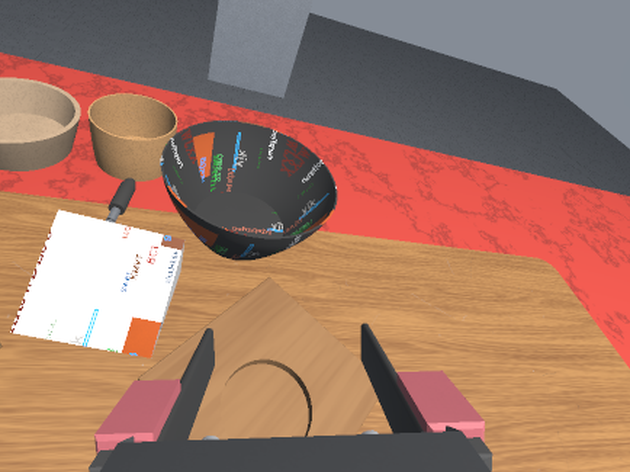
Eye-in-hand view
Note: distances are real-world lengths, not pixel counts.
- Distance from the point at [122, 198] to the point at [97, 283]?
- ~3.2 inches.
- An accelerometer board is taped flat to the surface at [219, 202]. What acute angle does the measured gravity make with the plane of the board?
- ~90 deg.
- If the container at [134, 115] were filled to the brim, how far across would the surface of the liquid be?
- ~2.6 inches.
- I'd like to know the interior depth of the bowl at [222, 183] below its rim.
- ~2.1 inches.
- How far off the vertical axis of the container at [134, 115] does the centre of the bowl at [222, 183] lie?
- ~4.7 inches.
